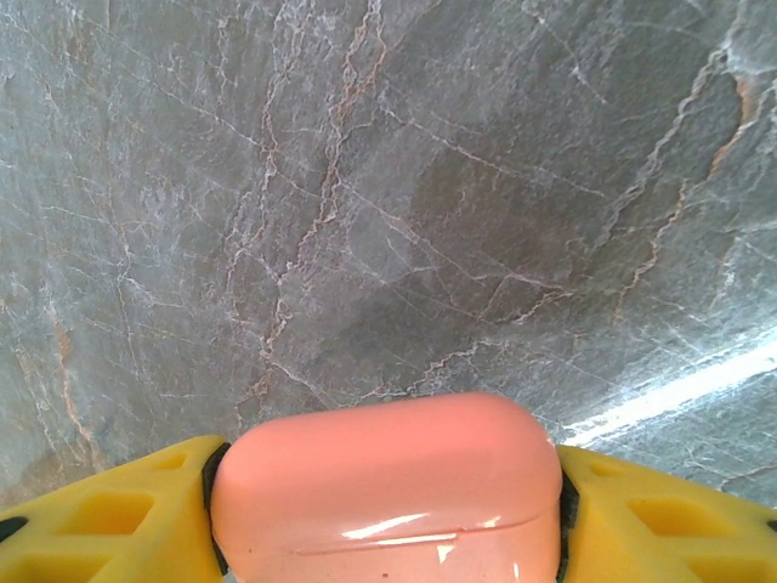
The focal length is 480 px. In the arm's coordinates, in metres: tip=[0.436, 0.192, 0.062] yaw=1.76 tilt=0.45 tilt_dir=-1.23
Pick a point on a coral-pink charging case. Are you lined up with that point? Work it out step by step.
Coral-pink charging case: at (386, 486)
Where the gripper would land: (395, 466)
Gap right in the image ~ 0.006 m
Gap up in the image ~ 0.015 m, ignoring height (the point only appears below the landing spot because of the viewpoint)
Image right, in the arm's axes = (cos(yaw), sin(yaw)) = (cos(1.76), sin(1.76)) = (-0.188, 0.982)
Image up, in the arm's axes = (-sin(yaw), cos(yaw)) = (-0.982, -0.188)
Move = gap right * image right + gap up * image up = 0.006 * (-0.188, 0.982) + 0.015 * (-0.982, -0.188) = (-0.016, 0.003) m
Goal = tip + move = (0.436, 0.192) + (-0.016, 0.003) = (0.420, 0.195) m
Distance to move = sqrt((-0.016)**2 + 0.003**2) = 0.016 m
Lined up (within 0.02 m)? 0.016 < 0.02, so yes
